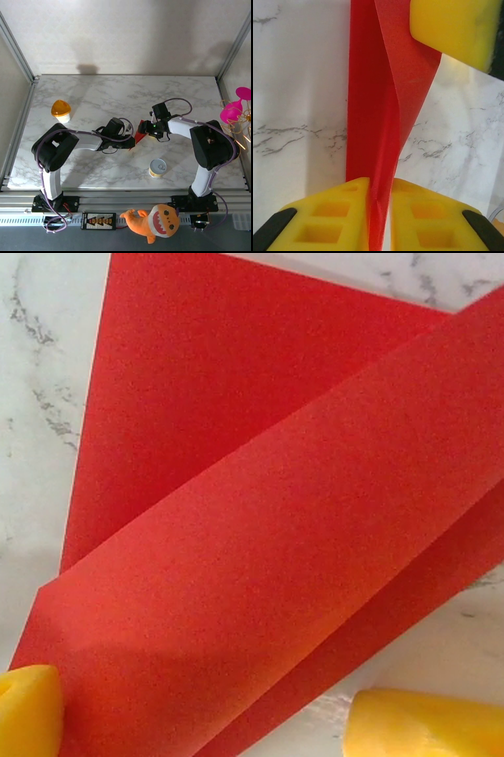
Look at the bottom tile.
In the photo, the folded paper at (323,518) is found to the right of the gripper.
